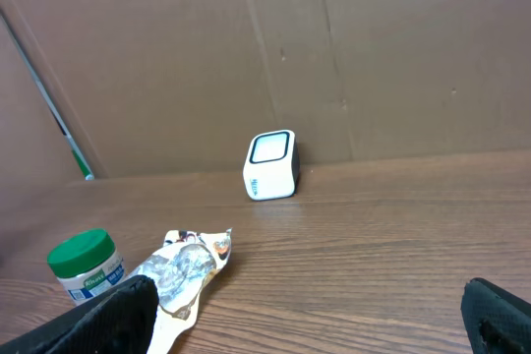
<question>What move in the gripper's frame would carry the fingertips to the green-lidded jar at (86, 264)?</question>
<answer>264 mm to the left; 175 mm down; 218 mm forward</answer>
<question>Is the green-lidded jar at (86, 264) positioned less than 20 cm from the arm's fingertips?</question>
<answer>no</answer>
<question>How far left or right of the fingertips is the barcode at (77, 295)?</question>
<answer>282 mm to the left</answer>
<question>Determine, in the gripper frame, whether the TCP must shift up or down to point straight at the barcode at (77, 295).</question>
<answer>down</answer>
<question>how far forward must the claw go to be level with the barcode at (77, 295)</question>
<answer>roughly 210 mm</answer>
